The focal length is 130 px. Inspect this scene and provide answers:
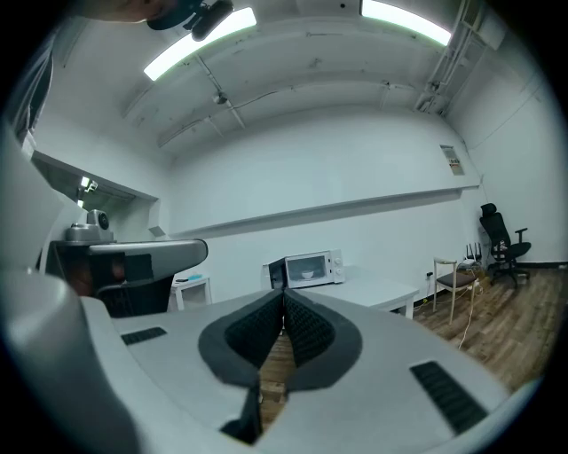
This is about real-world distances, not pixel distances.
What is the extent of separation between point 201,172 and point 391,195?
263.6 centimetres

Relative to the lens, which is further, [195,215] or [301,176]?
[195,215]

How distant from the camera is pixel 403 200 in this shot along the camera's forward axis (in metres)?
1.31

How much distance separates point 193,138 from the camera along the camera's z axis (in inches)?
71.20

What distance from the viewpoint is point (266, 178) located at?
1.57 meters

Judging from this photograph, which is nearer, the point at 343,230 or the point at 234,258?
the point at 343,230

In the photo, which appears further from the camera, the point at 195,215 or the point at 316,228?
the point at 195,215

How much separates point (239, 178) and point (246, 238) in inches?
30.88

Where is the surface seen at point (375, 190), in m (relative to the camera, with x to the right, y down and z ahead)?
(1.002, -0.387, 1.279)

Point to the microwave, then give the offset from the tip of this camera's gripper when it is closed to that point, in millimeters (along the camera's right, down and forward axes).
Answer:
[307,269], offset (176, 268, 839)

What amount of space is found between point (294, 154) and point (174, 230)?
7.021 ft

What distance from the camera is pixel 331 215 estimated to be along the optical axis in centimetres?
148.8

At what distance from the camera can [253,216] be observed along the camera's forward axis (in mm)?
1531

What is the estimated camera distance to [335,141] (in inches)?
57.31

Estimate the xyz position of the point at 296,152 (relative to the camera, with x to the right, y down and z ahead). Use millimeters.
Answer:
(154, -913, 1540)

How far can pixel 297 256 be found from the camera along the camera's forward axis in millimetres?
915

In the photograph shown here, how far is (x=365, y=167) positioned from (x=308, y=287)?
1.42m

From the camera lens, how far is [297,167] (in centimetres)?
150.7
